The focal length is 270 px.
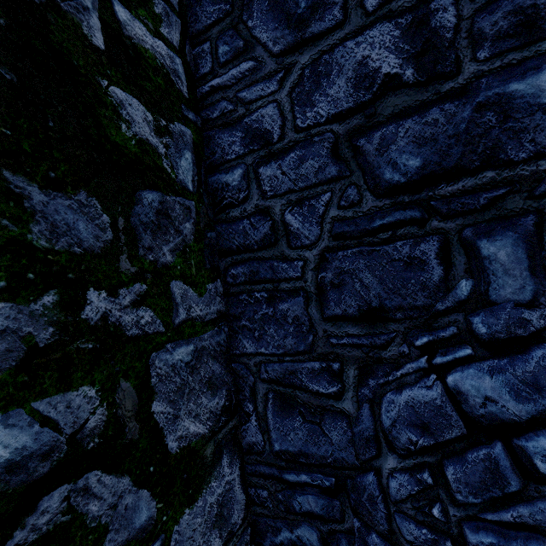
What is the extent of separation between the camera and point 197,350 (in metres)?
2.02

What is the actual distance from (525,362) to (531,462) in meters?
0.48

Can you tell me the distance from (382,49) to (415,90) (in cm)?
38

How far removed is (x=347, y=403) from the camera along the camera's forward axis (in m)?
1.96

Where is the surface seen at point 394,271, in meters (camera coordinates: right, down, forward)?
(0.81, -0.01, 1.82)

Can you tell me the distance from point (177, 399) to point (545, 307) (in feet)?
7.34

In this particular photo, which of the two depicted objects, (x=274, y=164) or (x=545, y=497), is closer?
(x=545, y=497)

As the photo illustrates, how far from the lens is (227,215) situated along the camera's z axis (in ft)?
7.77

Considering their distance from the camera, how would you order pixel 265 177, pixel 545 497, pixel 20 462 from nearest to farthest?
pixel 20 462
pixel 545 497
pixel 265 177

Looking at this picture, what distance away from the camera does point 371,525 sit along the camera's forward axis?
1.85 metres

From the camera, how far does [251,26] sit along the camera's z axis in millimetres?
2242

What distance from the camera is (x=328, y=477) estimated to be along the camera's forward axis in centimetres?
203

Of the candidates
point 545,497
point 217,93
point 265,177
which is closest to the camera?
point 545,497

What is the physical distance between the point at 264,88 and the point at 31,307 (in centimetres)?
216

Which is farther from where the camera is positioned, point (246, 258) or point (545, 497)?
point (246, 258)

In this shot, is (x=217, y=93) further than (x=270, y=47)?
Yes

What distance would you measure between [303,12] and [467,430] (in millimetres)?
3012

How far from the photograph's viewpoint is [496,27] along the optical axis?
1571mm

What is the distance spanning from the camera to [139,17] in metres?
1.97

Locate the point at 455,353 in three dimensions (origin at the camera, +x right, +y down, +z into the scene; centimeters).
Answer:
(106, 47, 158)

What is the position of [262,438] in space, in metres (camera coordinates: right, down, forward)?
(-0.09, 1.37, 2.26)

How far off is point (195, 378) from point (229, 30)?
2861mm

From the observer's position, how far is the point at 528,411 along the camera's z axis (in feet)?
4.52
